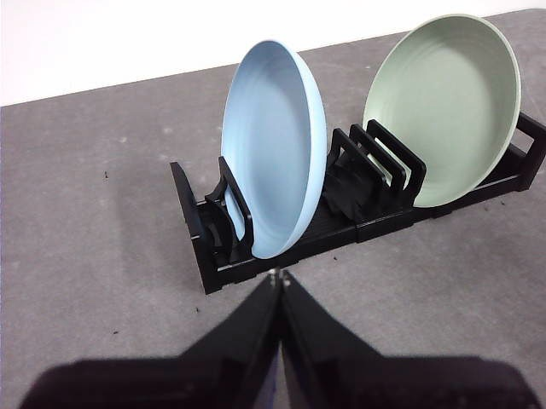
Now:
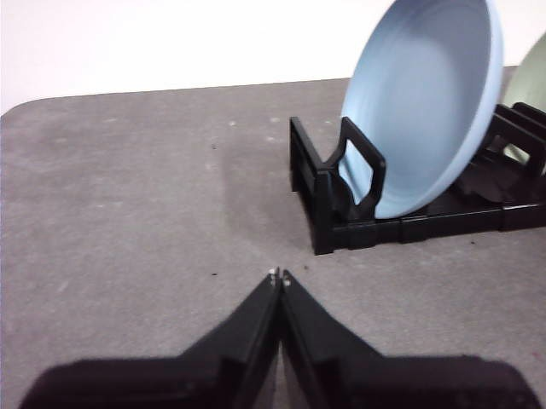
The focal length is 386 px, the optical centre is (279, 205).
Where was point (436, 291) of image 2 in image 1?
hidden
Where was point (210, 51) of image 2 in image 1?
[89, 52]
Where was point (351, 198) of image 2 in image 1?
[233, 234]
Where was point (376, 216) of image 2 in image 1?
[254, 254]
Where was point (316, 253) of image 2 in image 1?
[206, 293]
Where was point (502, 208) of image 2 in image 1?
[356, 226]
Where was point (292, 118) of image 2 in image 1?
[171, 163]
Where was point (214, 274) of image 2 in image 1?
[116, 333]
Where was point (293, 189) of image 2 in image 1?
[185, 222]
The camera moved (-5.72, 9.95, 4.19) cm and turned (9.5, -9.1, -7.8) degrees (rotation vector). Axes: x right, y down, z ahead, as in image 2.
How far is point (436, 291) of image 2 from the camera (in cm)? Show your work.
Match in image 1: hidden, so can't triangulate
Estimated depth ≈ 28.2 cm
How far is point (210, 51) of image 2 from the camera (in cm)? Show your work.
Match in image 1: (89, 52)
Lens distortion: small
Without the rotation = (89, 52) rotated by (-9.5, 9.1, 7.8) degrees = (183, 111)
Parallax in y = 111 − 51 = 60 px
Pixels from centre = 111 − 205 = -94 px
Depth = (focal length × move down − pixels from centre × move ahead) / parallax = (386 × 9.95 − (-94) × 4.19) / 60 = (3840.7 − (-393.86)) / 60 = 4234.56 / 60 = 70.6 cm
